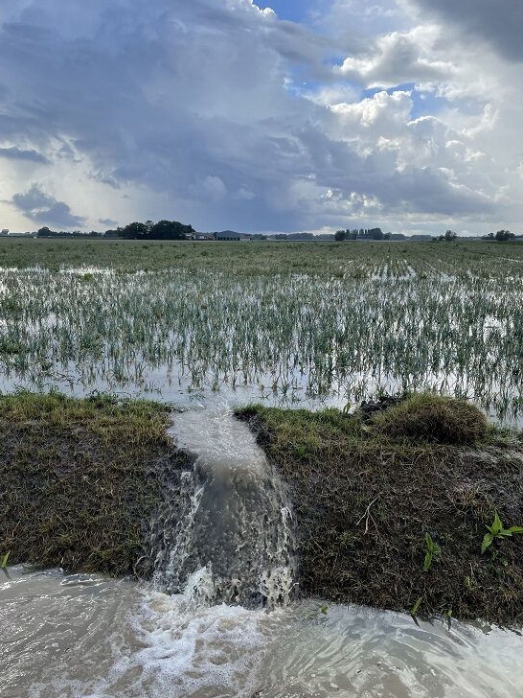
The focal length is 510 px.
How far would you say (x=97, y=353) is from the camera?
904cm

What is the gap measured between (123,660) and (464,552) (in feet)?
9.43

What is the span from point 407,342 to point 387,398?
9.99 ft

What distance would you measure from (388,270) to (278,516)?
1993cm

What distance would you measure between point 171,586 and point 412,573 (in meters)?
2.05

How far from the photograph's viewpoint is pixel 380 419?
233 inches

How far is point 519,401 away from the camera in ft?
21.9

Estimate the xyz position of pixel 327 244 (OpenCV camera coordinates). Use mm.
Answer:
(7681, -12169, 60062)

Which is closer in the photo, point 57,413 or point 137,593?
point 137,593

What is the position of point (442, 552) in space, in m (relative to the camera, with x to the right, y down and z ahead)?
(1.57, 1.76, 4.46)

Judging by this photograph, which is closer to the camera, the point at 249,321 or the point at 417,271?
the point at 249,321

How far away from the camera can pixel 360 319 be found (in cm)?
1083

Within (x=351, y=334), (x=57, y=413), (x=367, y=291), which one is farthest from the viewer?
(x=367, y=291)

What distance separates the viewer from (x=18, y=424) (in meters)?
6.01

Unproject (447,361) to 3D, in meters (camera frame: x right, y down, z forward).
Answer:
(2.98, 0.21, 8.21)

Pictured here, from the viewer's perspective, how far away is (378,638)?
387 centimetres

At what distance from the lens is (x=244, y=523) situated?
15.4 ft

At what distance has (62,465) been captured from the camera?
546 cm

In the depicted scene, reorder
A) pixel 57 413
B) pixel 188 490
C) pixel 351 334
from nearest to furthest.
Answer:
pixel 188 490
pixel 57 413
pixel 351 334

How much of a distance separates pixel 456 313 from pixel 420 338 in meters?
3.52

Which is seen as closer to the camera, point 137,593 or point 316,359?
point 137,593

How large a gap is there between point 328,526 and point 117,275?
17.7m

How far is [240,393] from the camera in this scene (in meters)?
7.42
